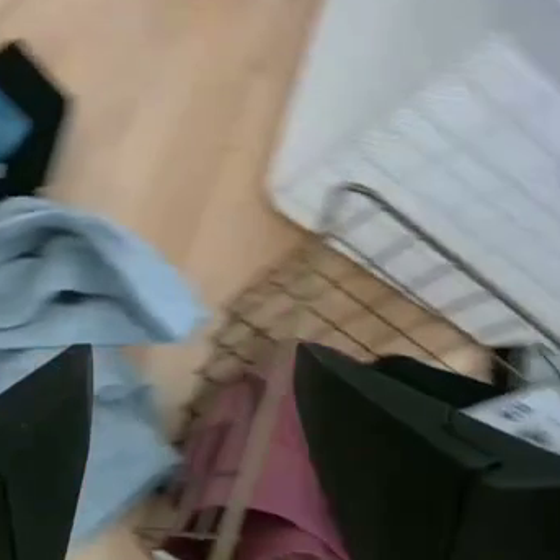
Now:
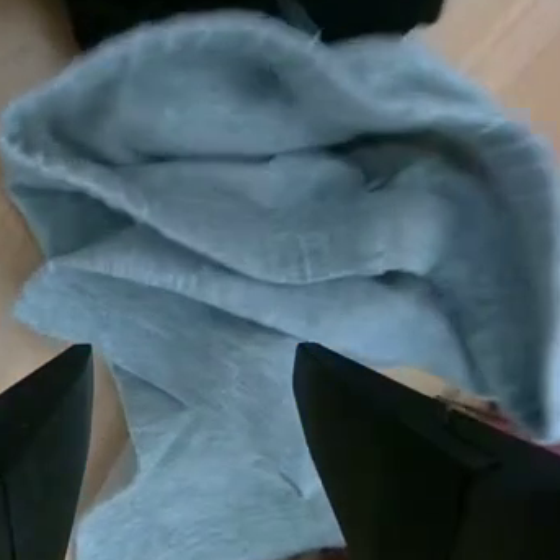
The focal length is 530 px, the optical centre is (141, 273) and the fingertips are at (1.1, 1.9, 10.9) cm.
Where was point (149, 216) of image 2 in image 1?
out of view
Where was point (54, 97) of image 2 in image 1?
out of view
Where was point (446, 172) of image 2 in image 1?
[66, 240]
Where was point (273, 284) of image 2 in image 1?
[16, 327]
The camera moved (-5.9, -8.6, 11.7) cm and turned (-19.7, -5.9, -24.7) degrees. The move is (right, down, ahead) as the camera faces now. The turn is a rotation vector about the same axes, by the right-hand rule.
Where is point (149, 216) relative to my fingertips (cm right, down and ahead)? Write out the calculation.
Match in image 1: out of view, so can't triangulate
Depth ≈ 12.4 cm
Right of the camera = (x - centre x) · depth / focal length = (149 - 141) · 12.4 / 530 = 0.2 cm
Down from the camera = (y - centre y) · depth / focal length = (216 - 273) · 12.4 / 530 = -1.3 cm
From the fingertips = (right, down, depth) - fingertips = (0.2, -1.3, 12.4) - (1.1, 1.9, 10.9) = (-0.9, -3.2, 1.5) cm
Between the fingers? no
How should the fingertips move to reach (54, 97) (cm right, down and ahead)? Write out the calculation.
Match in image 1: out of view, so can't triangulate
Depth ≈ 10.3 cm
Right of the camera = (x - centre x) · depth / focal length = (54 - 141) · 10.3 / 530 = -1.7 cm
Down from the camera = (y - centre y) · depth / focal length = (97 - 273) · 10.3 / 530 = -3.4 cm
From the fingertips = (right, down, depth) - fingertips = (-1.7, -3.4, 10.3) - (1.1, 1.9, 10.9) = (-2.8, -5.3, -0.6) cm
Between the fingers? no
